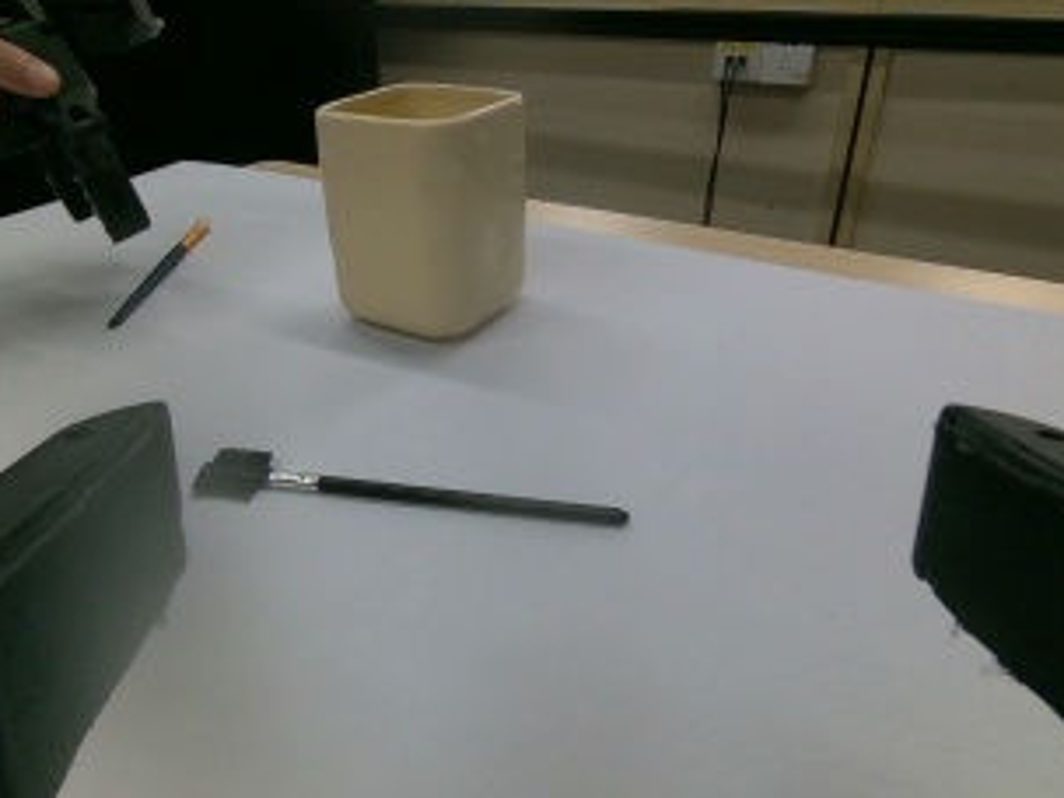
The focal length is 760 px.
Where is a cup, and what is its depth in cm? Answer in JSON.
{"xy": [421, 141], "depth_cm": 33.0}
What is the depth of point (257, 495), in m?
0.288
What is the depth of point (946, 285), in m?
0.474
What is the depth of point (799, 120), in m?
1.420
